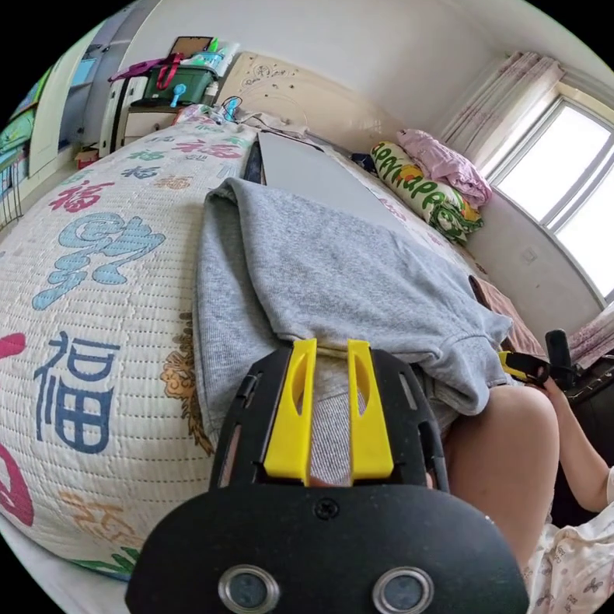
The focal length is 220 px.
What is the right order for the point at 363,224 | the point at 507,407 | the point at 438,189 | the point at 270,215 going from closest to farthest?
the point at 507,407 < the point at 270,215 < the point at 363,224 < the point at 438,189

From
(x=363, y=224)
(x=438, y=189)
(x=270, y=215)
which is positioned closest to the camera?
(x=270, y=215)

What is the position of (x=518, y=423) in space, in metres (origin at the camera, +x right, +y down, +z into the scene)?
(0.278, 0.144, 0.172)

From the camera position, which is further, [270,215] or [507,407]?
[270,215]

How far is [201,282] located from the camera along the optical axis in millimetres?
250

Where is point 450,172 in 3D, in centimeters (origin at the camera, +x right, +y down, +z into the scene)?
(112.4, -116.6, 138.4)

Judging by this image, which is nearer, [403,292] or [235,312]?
[235,312]

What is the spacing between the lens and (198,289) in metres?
0.245

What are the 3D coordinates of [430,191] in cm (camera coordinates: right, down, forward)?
(95.0, -96.7, 146.8)

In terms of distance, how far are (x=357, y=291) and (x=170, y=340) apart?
0.816ft

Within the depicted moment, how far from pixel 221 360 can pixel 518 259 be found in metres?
2.273

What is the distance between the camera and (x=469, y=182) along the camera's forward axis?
4.607 ft

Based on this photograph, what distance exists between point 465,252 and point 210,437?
2310mm

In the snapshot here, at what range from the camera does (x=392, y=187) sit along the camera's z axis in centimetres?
183.9

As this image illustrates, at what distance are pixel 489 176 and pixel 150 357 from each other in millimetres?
3168

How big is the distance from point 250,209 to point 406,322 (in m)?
0.296

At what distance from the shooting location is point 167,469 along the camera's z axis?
12.6cm

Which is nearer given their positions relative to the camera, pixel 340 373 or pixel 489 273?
pixel 340 373

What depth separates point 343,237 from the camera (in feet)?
1.315

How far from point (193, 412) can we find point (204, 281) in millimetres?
149

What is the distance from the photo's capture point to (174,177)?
44.0cm

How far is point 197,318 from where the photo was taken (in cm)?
22.3

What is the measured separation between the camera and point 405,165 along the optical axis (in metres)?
1.732
